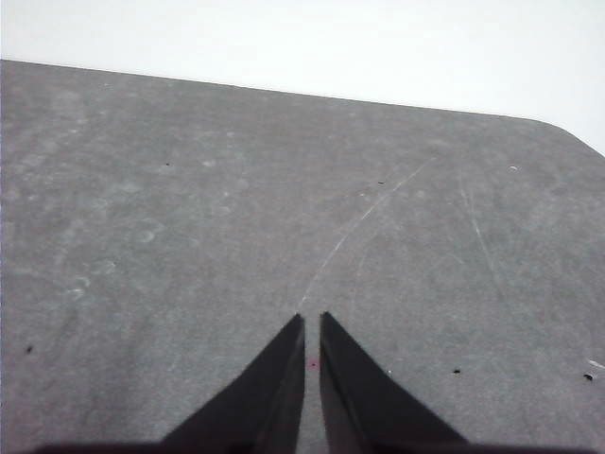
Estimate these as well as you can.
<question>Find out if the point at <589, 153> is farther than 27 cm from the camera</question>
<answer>Yes.</answer>
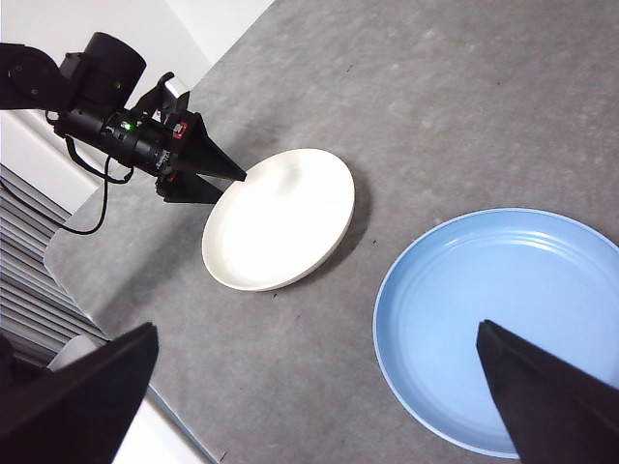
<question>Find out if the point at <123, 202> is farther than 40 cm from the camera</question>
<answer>Yes.</answer>
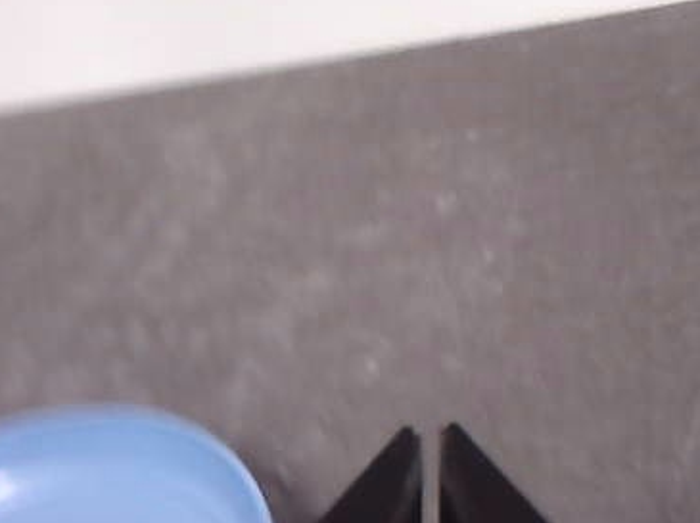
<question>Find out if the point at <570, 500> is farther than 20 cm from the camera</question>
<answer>Yes.</answer>
